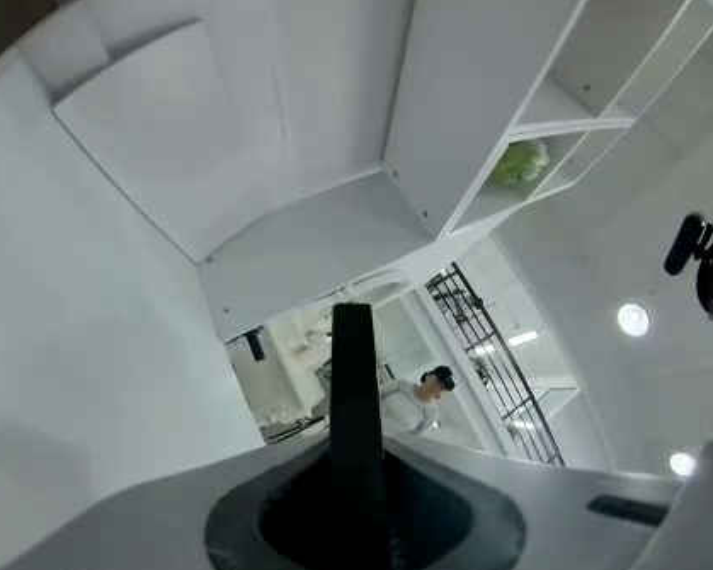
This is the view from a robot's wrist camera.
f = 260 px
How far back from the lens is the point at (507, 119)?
Maybe 28.3 centimeters.
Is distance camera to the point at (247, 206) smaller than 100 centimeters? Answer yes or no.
yes
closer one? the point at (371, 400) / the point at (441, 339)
The point at (371, 400) is in front.
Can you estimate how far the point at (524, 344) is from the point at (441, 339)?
roughly 203.7 centimeters
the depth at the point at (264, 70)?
Roughly 30.1 centimeters.
